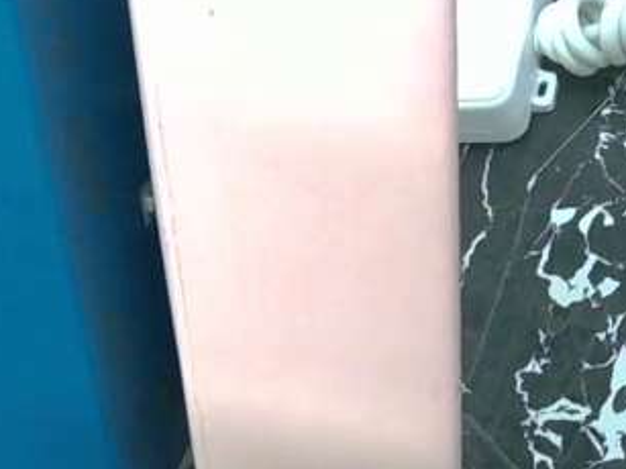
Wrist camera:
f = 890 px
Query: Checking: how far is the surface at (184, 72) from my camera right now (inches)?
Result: 3.0 inches.
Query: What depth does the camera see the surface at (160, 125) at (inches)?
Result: 3.0 inches.
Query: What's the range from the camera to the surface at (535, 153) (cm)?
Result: 34.3 centimeters.
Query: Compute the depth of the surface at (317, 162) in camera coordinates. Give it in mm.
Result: 78 millimeters.
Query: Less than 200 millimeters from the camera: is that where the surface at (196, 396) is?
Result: Yes.
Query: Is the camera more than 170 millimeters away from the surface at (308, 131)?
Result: No.
